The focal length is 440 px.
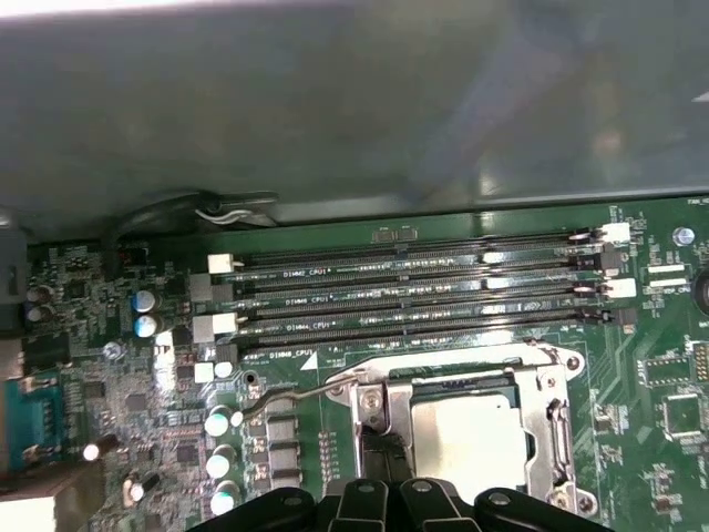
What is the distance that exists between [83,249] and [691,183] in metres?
0.230

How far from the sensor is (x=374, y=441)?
0.509 feet

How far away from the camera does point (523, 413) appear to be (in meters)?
0.164

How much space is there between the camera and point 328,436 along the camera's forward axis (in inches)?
6.58

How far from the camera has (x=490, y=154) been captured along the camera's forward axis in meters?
0.108

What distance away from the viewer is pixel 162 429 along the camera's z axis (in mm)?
164

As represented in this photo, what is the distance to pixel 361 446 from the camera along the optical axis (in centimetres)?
15.8

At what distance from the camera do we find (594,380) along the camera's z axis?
0.571 feet

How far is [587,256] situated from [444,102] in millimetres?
117

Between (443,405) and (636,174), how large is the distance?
10.2 cm

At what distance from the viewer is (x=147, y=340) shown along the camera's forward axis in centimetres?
16.5

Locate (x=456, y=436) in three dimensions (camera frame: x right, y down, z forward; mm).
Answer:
(38, 61, 162)

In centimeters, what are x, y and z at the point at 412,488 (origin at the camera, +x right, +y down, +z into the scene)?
(1.5, 5.6, 11.1)

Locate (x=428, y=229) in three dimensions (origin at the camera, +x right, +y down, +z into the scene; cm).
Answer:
(2.9, -1.6, 17.1)

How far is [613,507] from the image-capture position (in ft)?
0.568

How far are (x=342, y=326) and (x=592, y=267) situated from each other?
0.319ft

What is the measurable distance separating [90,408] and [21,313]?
42 millimetres

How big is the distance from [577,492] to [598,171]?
12.5 cm
